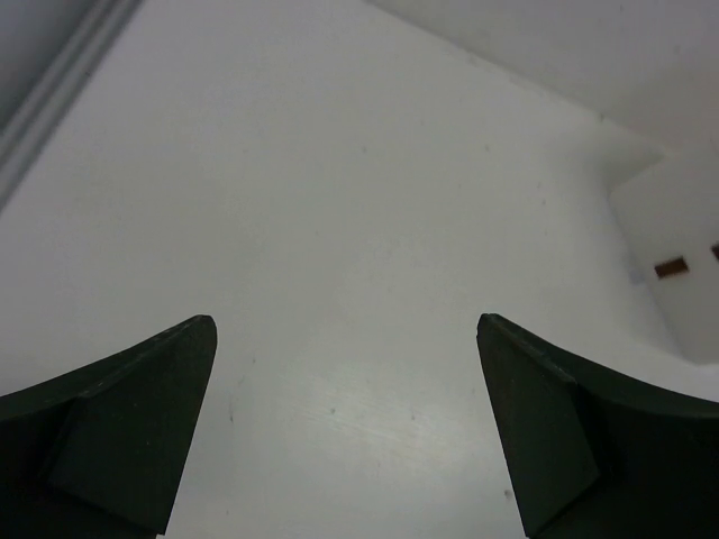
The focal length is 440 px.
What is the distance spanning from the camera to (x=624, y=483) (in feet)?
0.22

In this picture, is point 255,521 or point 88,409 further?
point 255,521

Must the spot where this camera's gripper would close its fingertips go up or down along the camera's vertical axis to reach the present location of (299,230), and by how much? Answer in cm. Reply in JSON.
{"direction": "up", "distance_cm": 6.5}

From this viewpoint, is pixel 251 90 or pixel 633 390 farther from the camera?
pixel 251 90

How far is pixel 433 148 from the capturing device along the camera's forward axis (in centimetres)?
57.2

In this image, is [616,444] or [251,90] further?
[251,90]

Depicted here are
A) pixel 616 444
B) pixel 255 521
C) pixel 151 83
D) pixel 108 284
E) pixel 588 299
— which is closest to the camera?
pixel 616 444

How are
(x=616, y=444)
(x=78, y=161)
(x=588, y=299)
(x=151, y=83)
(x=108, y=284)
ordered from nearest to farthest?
(x=616, y=444) → (x=108, y=284) → (x=78, y=161) → (x=151, y=83) → (x=588, y=299)

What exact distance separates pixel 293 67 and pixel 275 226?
22.2cm

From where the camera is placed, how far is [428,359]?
1.564 ft

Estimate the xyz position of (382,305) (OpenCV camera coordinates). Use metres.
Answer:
(0.022, 0.033, 0.481)

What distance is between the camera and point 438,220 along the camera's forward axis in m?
0.54

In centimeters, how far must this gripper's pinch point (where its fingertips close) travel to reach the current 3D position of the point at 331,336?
30.9

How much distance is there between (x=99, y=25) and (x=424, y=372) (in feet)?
1.82

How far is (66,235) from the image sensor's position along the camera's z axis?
0.41 metres

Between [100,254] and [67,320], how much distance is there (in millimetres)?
67

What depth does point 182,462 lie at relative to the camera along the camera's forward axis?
124 millimetres

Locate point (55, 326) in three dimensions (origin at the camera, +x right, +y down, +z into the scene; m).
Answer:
(-0.272, 0.045, 0.384)

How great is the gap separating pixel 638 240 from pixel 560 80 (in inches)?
10.62

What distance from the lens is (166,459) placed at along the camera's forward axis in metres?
0.11

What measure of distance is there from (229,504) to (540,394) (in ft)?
1.20

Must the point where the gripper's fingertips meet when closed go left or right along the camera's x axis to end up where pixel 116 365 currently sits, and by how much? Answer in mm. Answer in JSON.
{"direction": "left", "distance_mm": 50}

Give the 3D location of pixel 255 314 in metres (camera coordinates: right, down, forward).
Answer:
(-0.107, 0.039, 0.438)

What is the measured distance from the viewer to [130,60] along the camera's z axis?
489mm

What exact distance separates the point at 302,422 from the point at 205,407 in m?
0.09

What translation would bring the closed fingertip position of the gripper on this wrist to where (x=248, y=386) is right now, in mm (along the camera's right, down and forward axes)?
(-102, 89, 265)

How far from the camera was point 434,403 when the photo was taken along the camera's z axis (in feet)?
1.52
